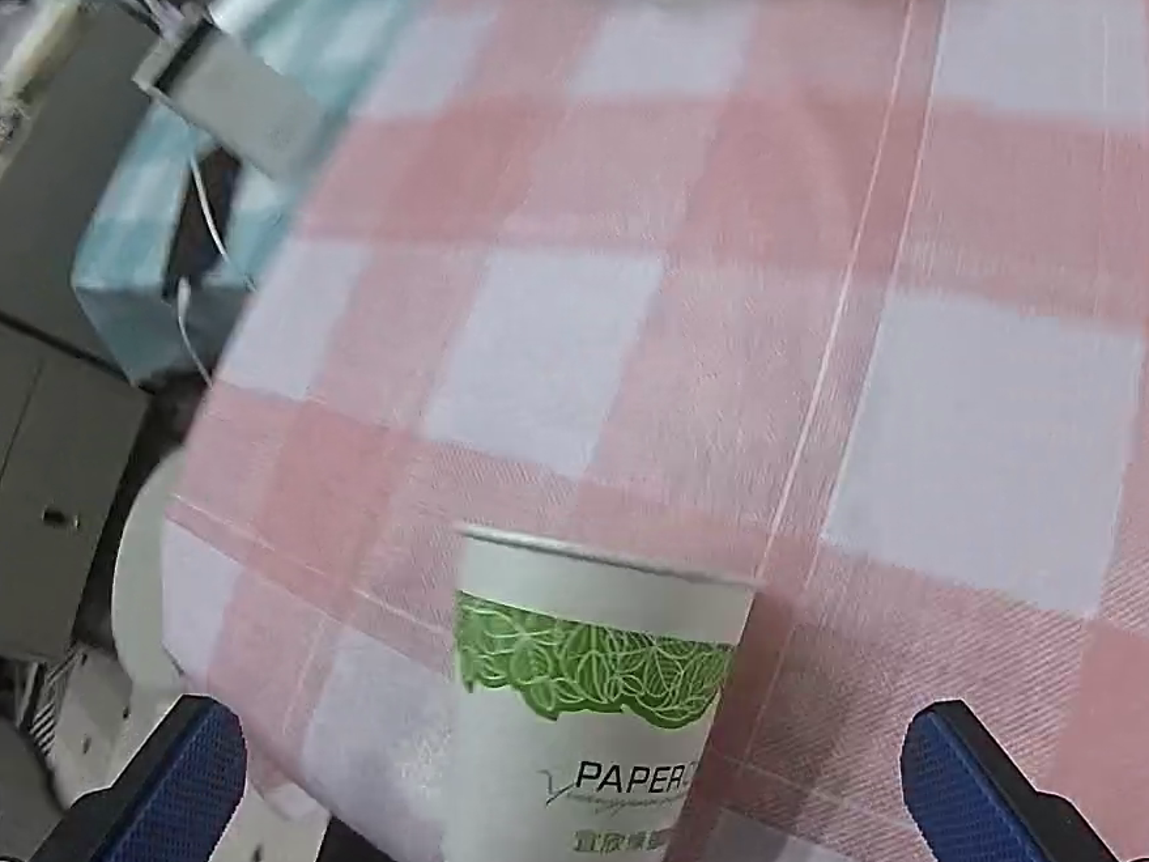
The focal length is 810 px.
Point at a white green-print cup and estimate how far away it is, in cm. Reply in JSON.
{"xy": [590, 661], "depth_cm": 16.1}
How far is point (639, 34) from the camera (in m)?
0.30
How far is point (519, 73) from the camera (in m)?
0.33
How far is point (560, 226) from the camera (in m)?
0.29
